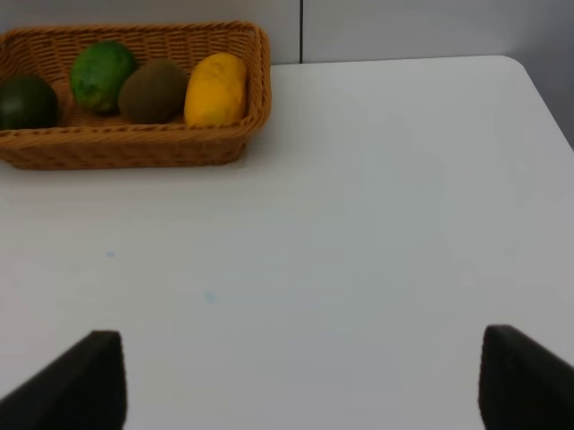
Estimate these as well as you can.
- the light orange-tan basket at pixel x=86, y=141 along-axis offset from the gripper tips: 37 cm
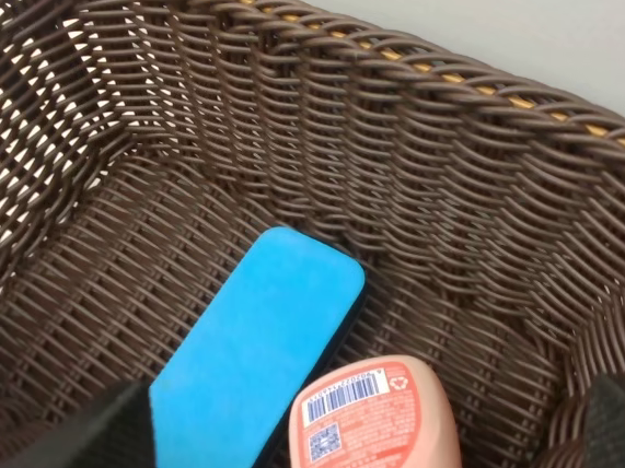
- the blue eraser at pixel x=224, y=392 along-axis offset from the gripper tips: 12 cm
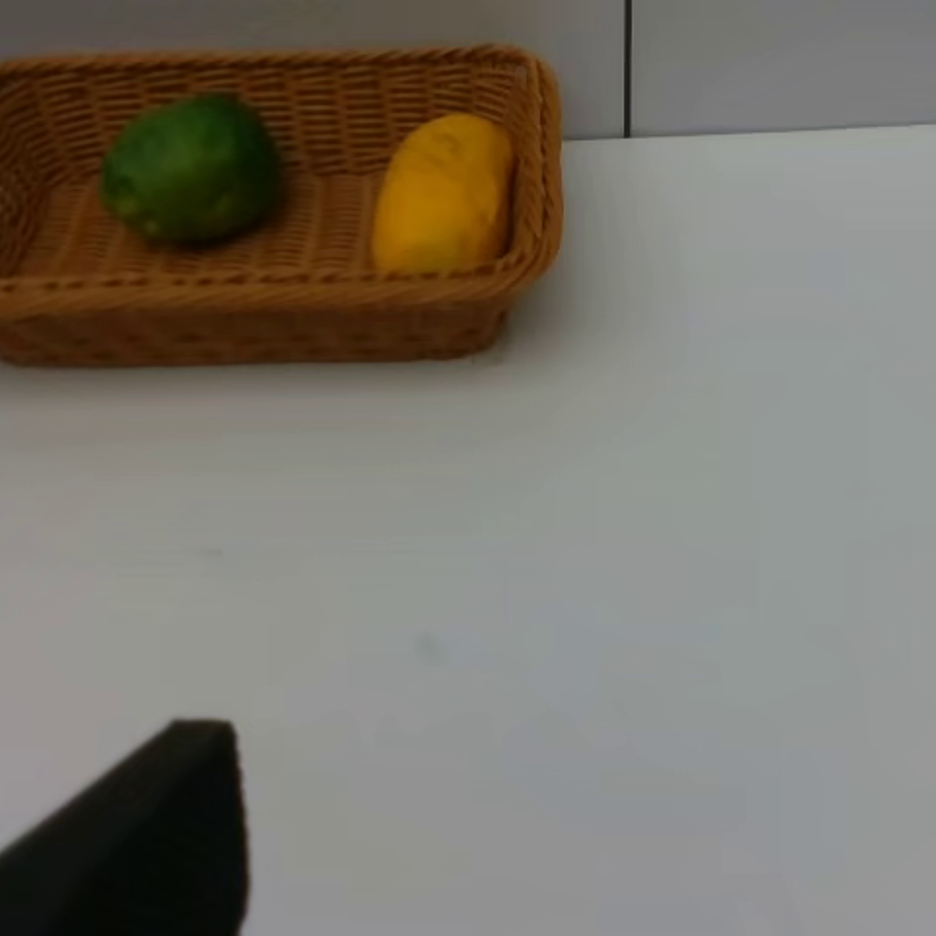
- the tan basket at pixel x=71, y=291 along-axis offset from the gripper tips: 37 cm
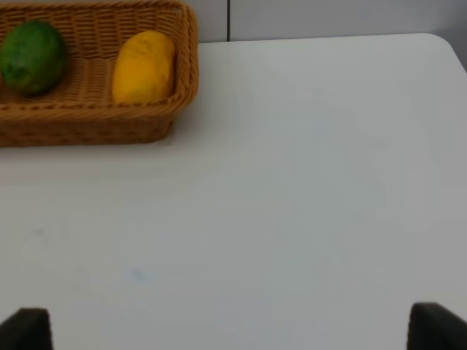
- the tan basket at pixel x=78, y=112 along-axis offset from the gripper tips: 37 cm
